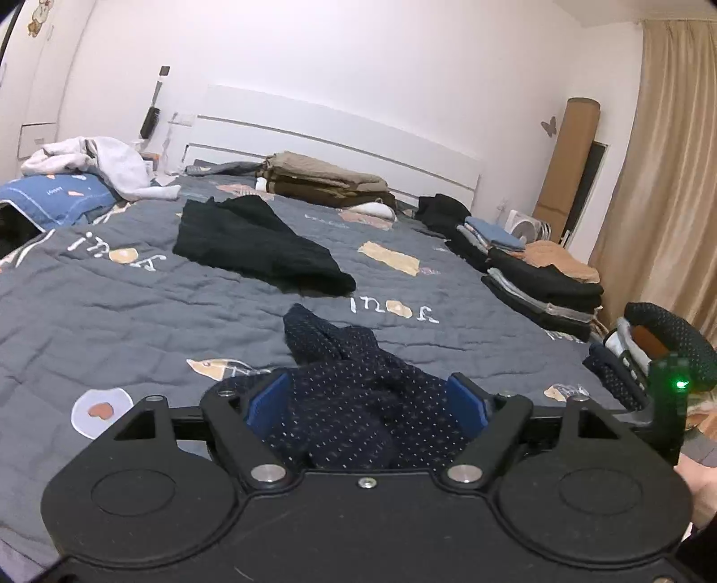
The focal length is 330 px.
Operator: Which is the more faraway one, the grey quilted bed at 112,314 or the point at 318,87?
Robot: The point at 318,87, I'd say.
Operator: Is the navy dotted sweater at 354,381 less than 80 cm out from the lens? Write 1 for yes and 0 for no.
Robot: 1
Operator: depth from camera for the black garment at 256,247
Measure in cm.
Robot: 60.3 cm, roughly.
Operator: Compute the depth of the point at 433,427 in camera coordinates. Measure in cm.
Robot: It's about 33.5 cm away.
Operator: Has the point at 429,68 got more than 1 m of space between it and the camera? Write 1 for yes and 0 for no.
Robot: 1
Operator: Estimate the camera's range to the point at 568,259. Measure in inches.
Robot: Somewhere near 66.6 in.
